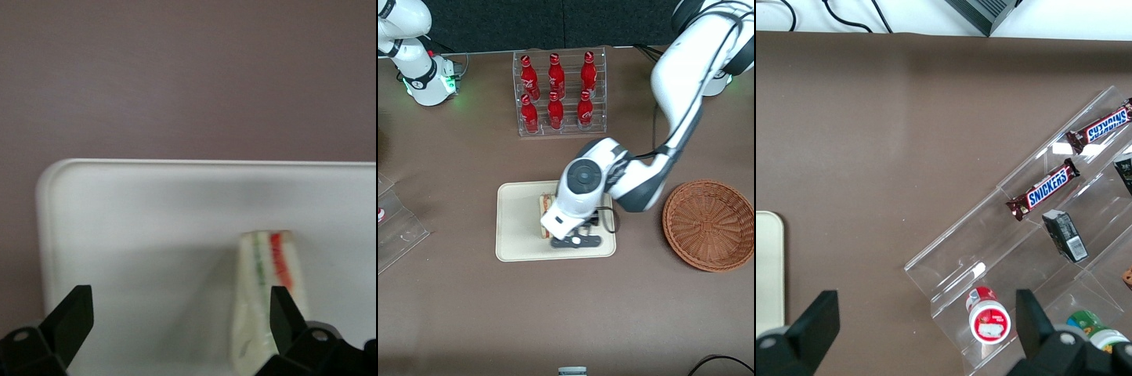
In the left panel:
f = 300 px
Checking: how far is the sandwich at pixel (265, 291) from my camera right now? Approx. 24.0 centimeters.
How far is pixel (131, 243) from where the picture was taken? Approx. 29.0 centimeters.
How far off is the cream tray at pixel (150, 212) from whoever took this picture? Approx. 28.6 centimeters.
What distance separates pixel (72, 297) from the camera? Approx. 13.5 centimeters.
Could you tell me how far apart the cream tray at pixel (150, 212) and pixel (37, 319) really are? Approx. 15.2 centimeters.
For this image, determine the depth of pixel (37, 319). Approx. 30.0 centimeters.
